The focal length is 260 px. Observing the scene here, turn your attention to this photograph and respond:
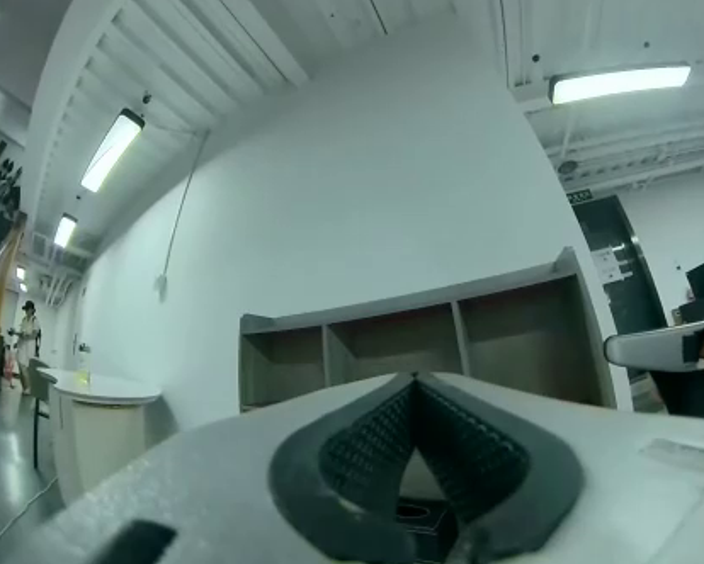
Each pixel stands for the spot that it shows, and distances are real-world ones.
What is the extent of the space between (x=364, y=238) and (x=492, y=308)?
1.383 feet

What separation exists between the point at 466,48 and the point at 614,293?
10.354 feet

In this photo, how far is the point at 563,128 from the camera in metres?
1.530

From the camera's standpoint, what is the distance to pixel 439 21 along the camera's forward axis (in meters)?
0.919

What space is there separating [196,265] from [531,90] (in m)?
2.391

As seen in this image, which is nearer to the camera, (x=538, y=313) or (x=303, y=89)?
(x=538, y=313)

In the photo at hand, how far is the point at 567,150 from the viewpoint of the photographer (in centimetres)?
164.8

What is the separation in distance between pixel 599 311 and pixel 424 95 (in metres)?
0.947

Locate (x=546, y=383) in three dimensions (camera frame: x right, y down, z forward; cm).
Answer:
(41.4, 23.8, 45.0)

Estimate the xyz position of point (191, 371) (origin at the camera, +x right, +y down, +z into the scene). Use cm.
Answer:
(-70.3, 39.2, 105.3)

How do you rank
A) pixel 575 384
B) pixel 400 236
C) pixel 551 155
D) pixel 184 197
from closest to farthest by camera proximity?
pixel 575 384
pixel 400 236
pixel 184 197
pixel 551 155

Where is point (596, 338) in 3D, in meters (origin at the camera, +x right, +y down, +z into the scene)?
(0.417, 0.115, 0.324)

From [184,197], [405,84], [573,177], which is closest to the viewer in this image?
[405,84]

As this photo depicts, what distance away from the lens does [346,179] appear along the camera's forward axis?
2.890 ft

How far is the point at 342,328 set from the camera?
65.1cm

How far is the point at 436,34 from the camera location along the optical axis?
89.5 cm

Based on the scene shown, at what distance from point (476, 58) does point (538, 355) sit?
114.4cm

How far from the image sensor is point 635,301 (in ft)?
6.274

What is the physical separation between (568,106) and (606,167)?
143.8cm

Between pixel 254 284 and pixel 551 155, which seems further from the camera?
pixel 551 155

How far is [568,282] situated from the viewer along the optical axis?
0.407 meters

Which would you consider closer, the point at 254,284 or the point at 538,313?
the point at 538,313

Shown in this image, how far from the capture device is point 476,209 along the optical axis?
620 mm
